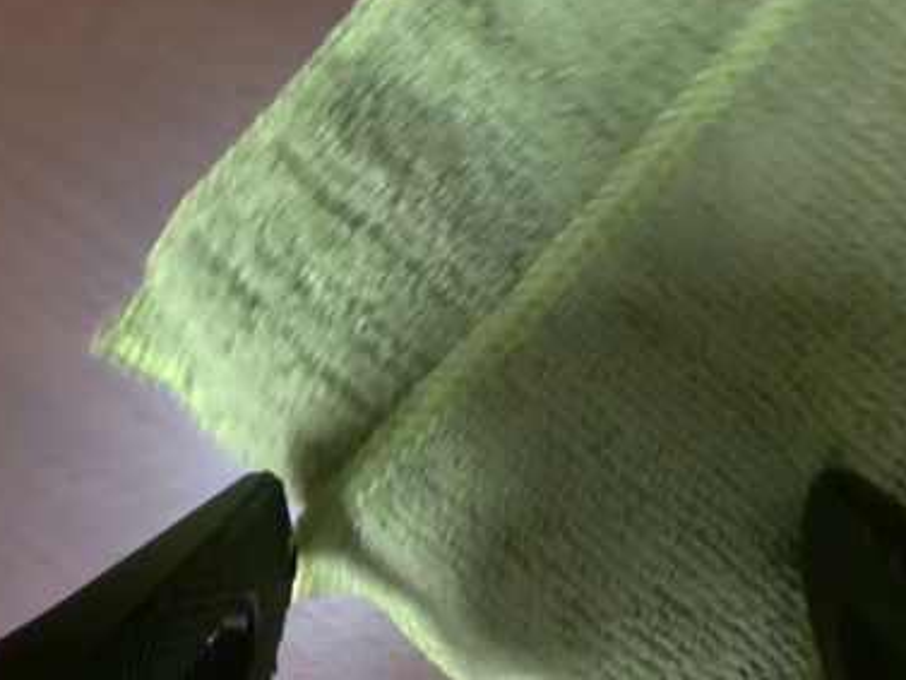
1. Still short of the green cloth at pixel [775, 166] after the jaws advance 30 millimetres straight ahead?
Nope.
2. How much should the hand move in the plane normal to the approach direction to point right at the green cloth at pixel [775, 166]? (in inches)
It's 1.1 inches right and 1.6 inches up.
